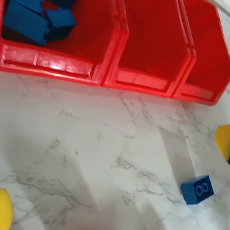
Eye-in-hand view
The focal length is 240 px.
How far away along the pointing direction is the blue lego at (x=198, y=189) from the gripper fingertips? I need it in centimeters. Approx. 20.0 cm.
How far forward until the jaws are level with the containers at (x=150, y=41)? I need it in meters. Approx. 0.326 m.
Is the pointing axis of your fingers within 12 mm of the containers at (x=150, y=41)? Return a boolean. False
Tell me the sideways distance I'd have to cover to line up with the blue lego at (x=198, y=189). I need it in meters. Right by 0.095 m.
